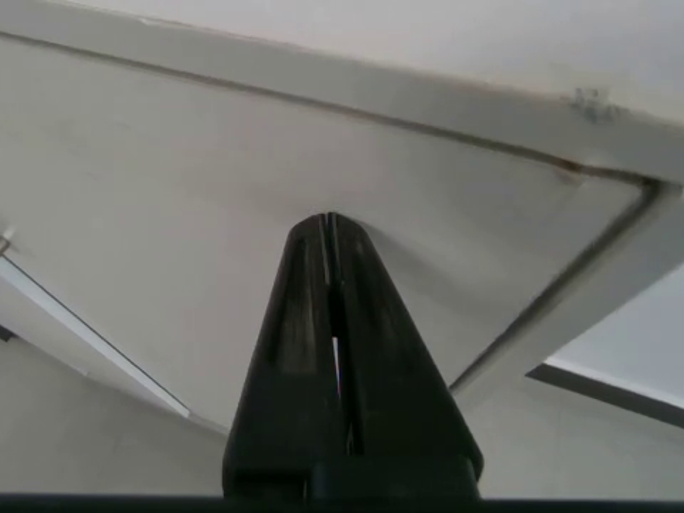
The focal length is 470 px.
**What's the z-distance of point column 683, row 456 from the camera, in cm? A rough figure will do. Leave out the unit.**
81

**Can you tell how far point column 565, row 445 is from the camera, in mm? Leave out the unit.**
813

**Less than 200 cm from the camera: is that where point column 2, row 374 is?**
yes

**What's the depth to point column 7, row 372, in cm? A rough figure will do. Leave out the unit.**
88

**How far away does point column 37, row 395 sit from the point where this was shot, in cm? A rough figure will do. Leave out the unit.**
86

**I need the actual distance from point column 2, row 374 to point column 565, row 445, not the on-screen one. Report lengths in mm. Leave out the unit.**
1058

